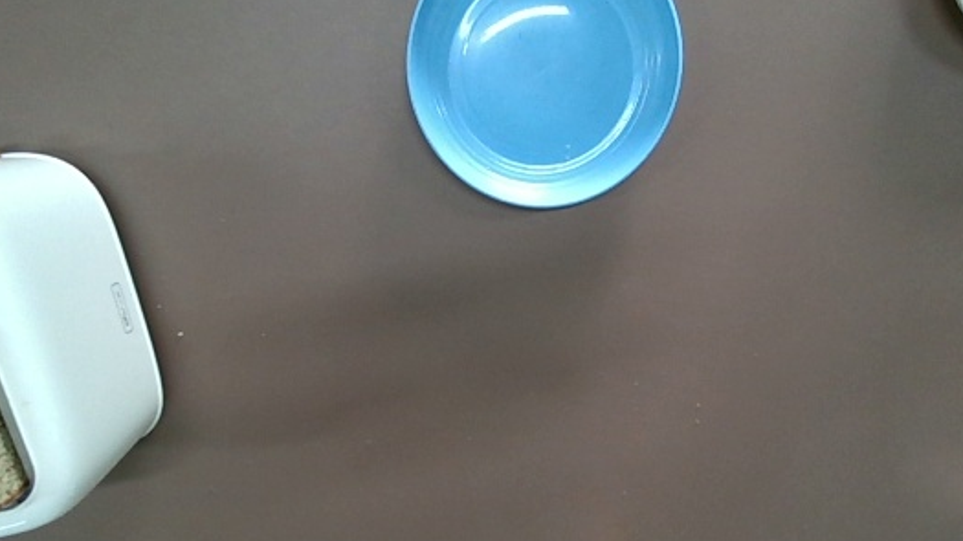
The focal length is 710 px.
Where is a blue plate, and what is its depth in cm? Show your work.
Pixel: (543, 46)
Edge pixels: (408, 59), (681, 59)
Apparent span = 681 - 408 = 273 px
Real span ≈ 19.6 cm
Depth = focal length × real span / apparent span = 710 × 19.6 / 273 = 51.0 cm
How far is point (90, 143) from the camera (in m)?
0.52
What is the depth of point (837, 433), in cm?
64.7
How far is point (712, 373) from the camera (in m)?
0.62
